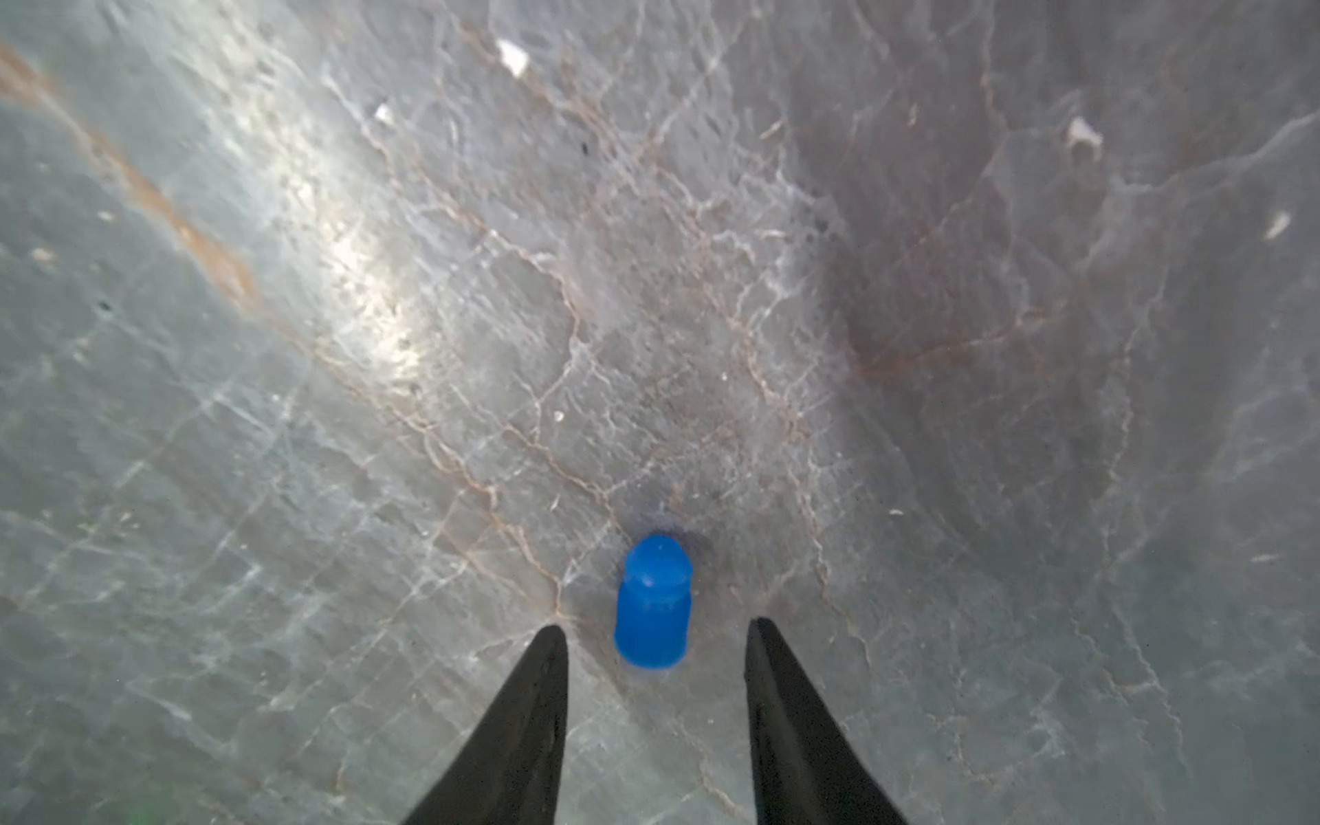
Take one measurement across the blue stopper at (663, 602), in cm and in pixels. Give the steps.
Physical size ~ 1.5 cm
Endpoints: (619, 597), (691, 606)
Size in pixels = sqrt((691 - 619)**2 + (606 - 597)**2) = 73 px
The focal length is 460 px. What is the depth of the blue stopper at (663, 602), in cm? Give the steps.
Distance from the camera = focal length * physical size / size in pixels = 460 * 1.5 / 73 = 9.5 cm
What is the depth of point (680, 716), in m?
0.123
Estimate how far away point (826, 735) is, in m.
0.064
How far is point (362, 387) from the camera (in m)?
0.084
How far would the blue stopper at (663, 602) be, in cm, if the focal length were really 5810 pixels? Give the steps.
Distance from the camera = focal length * physical size / size in pixels = 5810 * 1.5 / 73 = 119.4 cm
